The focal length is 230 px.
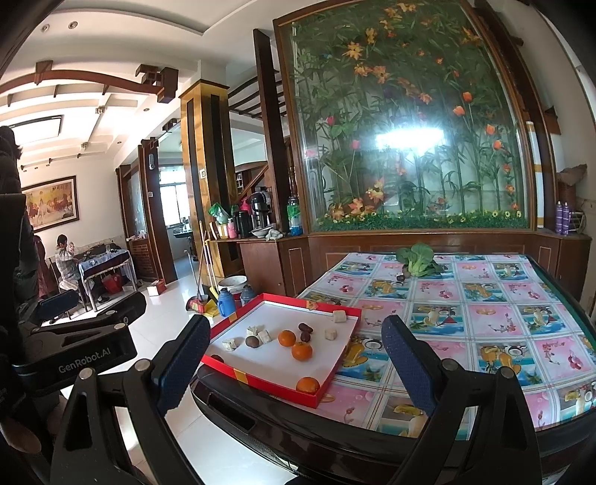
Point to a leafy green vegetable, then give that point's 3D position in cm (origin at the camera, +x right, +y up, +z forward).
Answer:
(417, 259), at (37.8, -2.3, 64.2)

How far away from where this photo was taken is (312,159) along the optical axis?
1.705 metres

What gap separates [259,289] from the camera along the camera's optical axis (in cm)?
201.3

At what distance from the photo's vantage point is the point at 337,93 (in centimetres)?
143.9

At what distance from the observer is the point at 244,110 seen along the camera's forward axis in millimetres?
3738

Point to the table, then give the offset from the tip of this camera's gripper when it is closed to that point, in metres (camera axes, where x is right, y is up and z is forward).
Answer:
(484, 317), offset (0.410, -0.105, 0.229)

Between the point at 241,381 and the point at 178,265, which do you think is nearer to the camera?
the point at 241,381

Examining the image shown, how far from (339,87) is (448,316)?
5.686 ft

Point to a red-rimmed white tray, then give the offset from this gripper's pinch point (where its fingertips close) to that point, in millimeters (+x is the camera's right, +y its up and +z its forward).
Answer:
(261, 381), offset (-50, -150, 165)

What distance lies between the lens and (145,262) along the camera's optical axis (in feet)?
11.626

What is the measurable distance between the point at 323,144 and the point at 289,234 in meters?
0.768

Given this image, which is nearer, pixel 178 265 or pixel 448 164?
pixel 448 164

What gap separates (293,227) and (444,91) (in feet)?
5.263

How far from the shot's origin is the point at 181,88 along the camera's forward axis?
6.616 feet

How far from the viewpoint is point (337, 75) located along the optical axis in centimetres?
138.0

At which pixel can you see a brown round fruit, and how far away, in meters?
(251, 340), 0.401 meters

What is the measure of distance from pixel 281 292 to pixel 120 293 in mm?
3127

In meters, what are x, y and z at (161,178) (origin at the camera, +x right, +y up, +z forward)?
(-3.164, 1.744, 4.552)

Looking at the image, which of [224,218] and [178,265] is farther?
[178,265]

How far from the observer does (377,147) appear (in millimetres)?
1439

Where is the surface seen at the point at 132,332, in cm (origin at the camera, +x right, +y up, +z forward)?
(-173.8, -84.8, 188.3)
